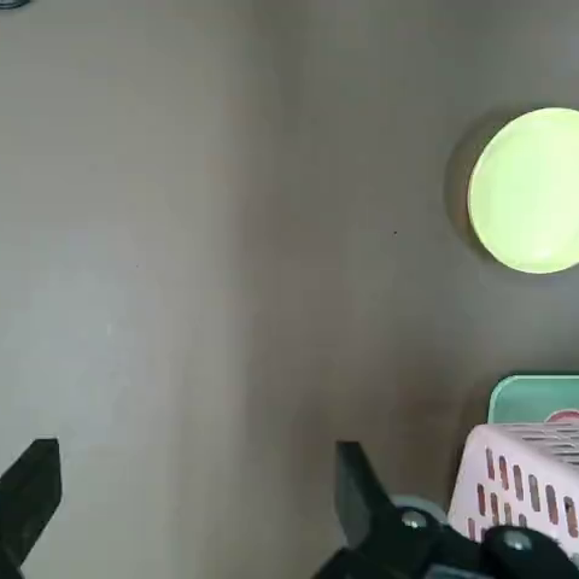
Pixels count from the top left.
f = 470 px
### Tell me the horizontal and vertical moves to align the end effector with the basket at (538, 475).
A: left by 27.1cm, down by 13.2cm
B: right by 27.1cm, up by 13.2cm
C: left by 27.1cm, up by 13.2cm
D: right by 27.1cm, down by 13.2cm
D: right by 27.1cm, down by 13.2cm

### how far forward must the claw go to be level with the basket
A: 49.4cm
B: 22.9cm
B: 22.9cm

